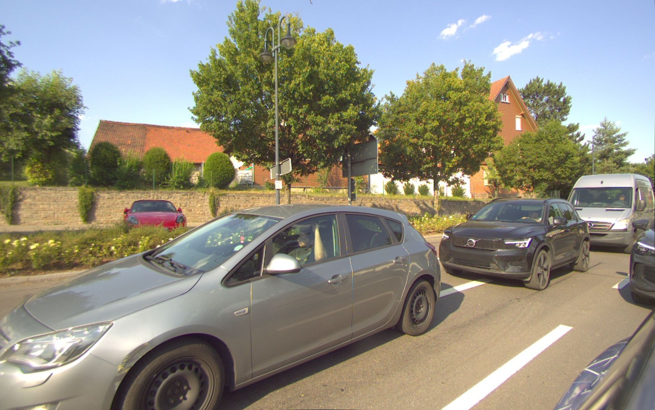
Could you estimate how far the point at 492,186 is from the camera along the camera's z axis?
3533cm

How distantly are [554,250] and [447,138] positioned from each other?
13652 mm

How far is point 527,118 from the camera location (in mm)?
37598

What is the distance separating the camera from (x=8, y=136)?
57.9 ft

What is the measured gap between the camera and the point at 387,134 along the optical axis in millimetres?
18397

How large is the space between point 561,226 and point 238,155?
10.8m

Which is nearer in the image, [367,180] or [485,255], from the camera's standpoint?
[485,255]

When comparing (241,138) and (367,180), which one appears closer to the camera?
(241,138)

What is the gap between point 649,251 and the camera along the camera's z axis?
488 centimetres

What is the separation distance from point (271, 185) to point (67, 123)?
42.4ft

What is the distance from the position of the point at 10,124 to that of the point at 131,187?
621 centimetres

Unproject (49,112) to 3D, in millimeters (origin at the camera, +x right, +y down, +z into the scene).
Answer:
(-15166, -4694, 18769)

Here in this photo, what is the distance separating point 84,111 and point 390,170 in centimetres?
1877

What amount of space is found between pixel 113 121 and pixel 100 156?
24.2m

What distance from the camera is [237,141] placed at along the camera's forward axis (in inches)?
534

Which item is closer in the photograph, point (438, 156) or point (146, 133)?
point (438, 156)

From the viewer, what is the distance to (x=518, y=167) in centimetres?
2593

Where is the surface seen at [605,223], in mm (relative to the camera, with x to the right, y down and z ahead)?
(8806, 677, 10564)

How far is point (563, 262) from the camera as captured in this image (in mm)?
6658

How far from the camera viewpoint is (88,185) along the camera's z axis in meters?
19.7

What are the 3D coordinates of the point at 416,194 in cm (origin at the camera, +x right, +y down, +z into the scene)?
(818, -55, 2974)

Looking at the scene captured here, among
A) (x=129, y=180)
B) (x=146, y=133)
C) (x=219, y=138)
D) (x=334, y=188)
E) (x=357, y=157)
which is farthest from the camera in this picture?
(x=146, y=133)

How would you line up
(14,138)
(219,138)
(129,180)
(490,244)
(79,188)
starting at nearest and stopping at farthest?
(490,244)
(219,138)
(14,138)
(79,188)
(129,180)
